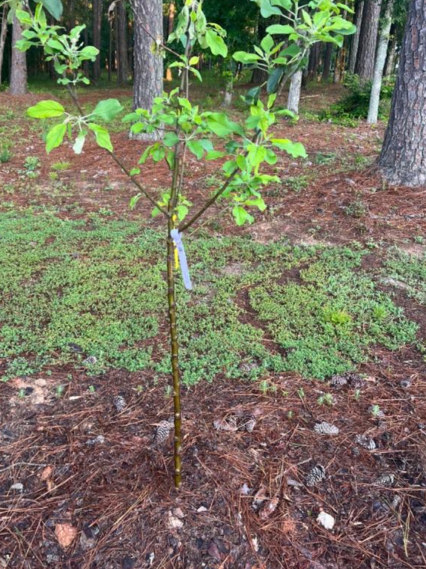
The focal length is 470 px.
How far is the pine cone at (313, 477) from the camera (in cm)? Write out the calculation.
Endpoints: (323, 466), (307, 486)
Actual span ≈ 10.1 cm
Span in pixels = √((323 - 307)² + (486 - 466)²) = 26 px
Distance from the camera = focal length · actual span / span in pixels = 470 · 10.1 / 26 = 182.6 cm
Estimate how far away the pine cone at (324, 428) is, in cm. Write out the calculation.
Endpoints: (313, 427), (339, 430)
Actual span ≈ 11.5 cm
Span in pixels = √((339 - 313)² + (430 - 427)²) = 26 px
Distance from the camera = focal length · actual span / span in pixels = 470 · 11.5 / 26 = 207.9 cm
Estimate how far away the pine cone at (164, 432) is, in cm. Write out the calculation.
Endpoints: (169, 418), (159, 444)
Actual span ≈ 12.2 cm
Span in pixels = √((169 - 159)² + (444 - 418)²) = 28 px
Distance from the camera = focal length · actual span / span in pixels = 470 · 12.2 / 28 = 204.8 cm
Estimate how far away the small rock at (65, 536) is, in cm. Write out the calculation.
Endpoints: (65, 522), (65, 549)
Actual span ≈ 9.3 cm
Span in pixels = 549 - 522 = 27 px
Distance from the camera = focal length · actual span / span in pixels = 470 · 9.3 / 27 = 161.9 cm
